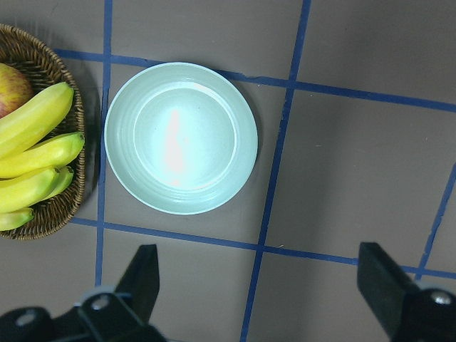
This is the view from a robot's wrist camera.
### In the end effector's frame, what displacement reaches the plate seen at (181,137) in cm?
left: 8.8 / up: 2.2 / forward: 29.4

